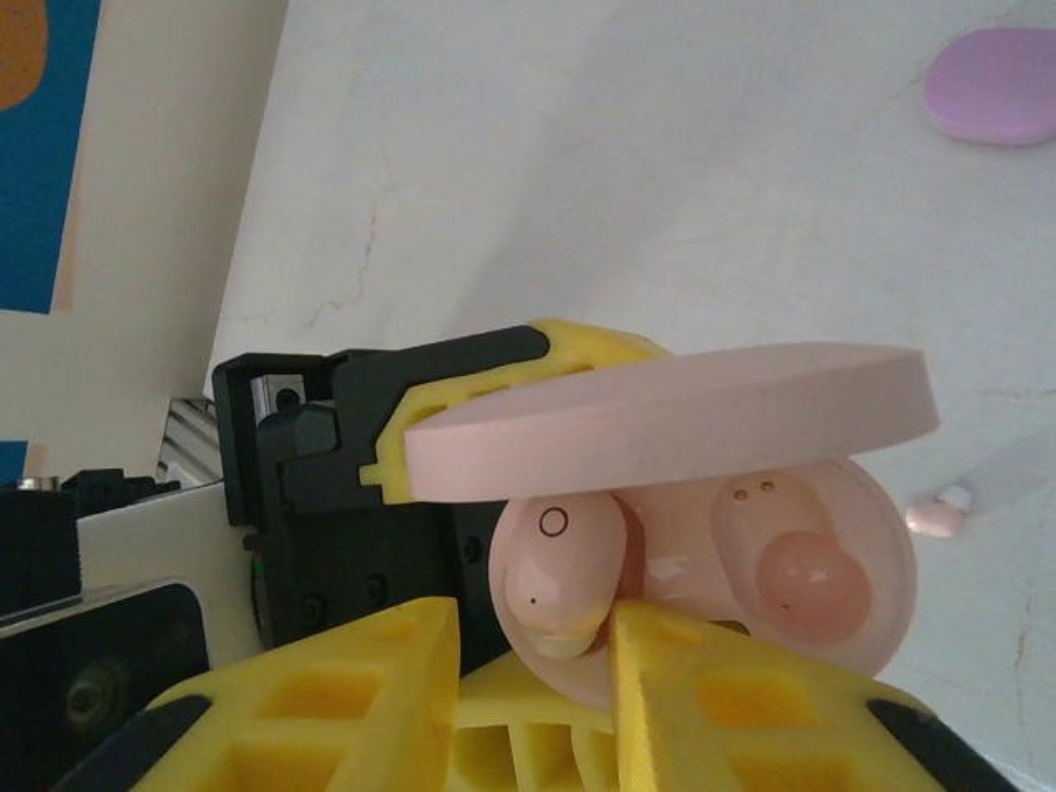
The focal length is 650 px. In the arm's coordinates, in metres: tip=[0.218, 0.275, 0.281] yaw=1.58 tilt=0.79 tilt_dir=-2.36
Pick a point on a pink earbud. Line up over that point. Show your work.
Pink earbud: at (556, 586)
Spot straight below the gripper: (534, 627)
Offset right in the image ~ 0.007 m
Offset up in the image ~ 0.008 m
Image right, in the arm's axes = (cos(yaw), sin(yaw)) = (cos(1.58), sin(1.58)) = (-0.009, 1.000)
Image up, in the arm's axes = (-sin(yaw), cos(yaw)) = (-1.000, -0.009)
Move = offset right * image right + offset up * image up = 0.007 * (-0.009, 1.000) + 0.008 * (-1.000, -0.009) = (-0.008, 0.007) m
Goal = tip + move = (0.218, 0.275) + (-0.008, 0.007) = (0.210, 0.282) m
Distance to move = sqrt((-0.008)**2 + 0.007**2) = 0.011 m
Lined up before moving (within 0.02 m)? 0.011 < 0.02, so yes
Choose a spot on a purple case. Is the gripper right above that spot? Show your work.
Purple case: at (990, 86)
Spot straight below the gripper: (534, 627)
Offset right in the image ~ 0.063 m
Offset up in the image ~ 0.175 m
Image right, in the arm's axes = (cos(yaw), sin(yaw)) = (cos(1.58), sin(1.58)) = (-0.009, 1.000)
Image up, in the arm's axes = (-sin(yaw), cos(yaw)) = (-1.000, -0.009)
Move = offset right * image right + offset up * image up = 0.063 * (-0.009, 1.000) + 0.175 * (-1.000, -0.009) = (-0.176, 0.061) m
Goal = tip + move = (0.218, 0.275) + (-0.176, 0.061) = (0.042, 0.336) m
Distance to move = sqrt((-0.176)**2 + 0.061**2) = 0.186 m
Lined up (within 0.02 m)? 0.186 >= 0.02, so no
